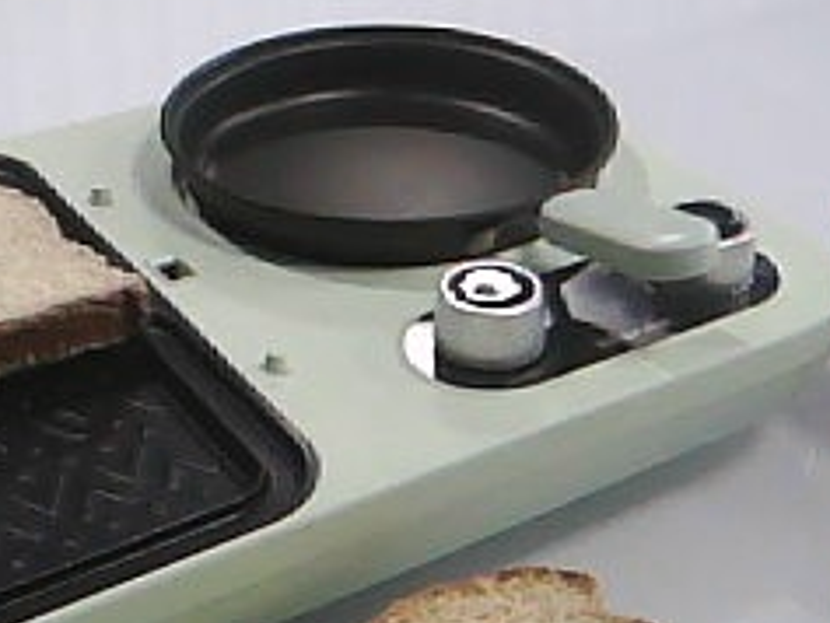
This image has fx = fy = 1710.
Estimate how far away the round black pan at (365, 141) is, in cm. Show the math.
Real span ~ 15.7 cm
Edge pixels: (166, 145), (611, 145)
Apparent span = 611 - 166 = 445 px
Depth = focal length * real span / apparent span = 1710 * 15.7 / 445 = 60.3 cm
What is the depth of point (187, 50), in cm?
86.6
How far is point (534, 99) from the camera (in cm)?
65.7
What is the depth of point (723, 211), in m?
0.552
